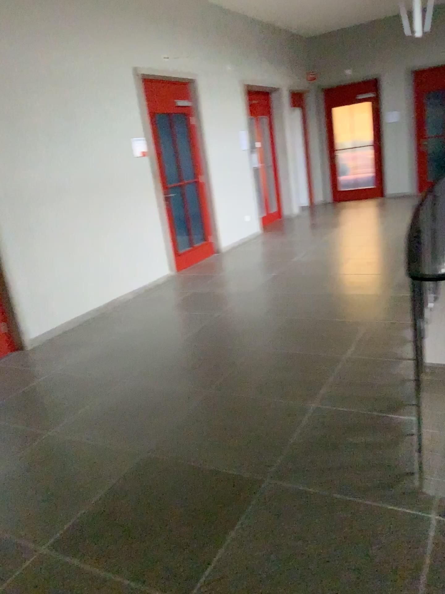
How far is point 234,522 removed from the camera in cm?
196

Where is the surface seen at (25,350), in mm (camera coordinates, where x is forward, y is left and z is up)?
(4301, 1709, -522)

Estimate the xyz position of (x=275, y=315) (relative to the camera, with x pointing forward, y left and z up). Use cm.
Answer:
(427, -47, -22)

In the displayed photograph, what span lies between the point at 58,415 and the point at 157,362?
839mm

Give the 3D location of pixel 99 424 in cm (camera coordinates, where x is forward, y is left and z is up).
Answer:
(287, 71, -78)

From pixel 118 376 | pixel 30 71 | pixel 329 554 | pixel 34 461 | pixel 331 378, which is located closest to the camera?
pixel 329 554

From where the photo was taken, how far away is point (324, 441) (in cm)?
241

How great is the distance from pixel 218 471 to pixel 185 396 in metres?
0.80

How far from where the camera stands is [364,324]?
3.78 meters

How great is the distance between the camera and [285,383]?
3.05m

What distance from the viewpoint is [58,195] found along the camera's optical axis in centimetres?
473

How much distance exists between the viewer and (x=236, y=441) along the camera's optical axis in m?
2.52

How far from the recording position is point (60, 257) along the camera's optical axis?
476cm

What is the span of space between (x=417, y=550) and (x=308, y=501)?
0.45 metres

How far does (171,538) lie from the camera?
192 cm

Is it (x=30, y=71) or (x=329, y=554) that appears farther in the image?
(x=30, y=71)

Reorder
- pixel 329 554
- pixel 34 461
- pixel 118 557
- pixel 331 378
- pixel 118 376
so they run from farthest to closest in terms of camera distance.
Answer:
pixel 118 376
pixel 331 378
pixel 34 461
pixel 118 557
pixel 329 554

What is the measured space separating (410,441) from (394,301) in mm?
2039

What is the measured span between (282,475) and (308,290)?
2.83m

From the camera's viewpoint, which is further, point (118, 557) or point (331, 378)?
point (331, 378)

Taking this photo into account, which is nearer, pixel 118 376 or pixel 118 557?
pixel 118 557

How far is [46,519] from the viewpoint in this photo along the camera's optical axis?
84.1 inches

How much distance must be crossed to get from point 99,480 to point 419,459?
58.0 inches
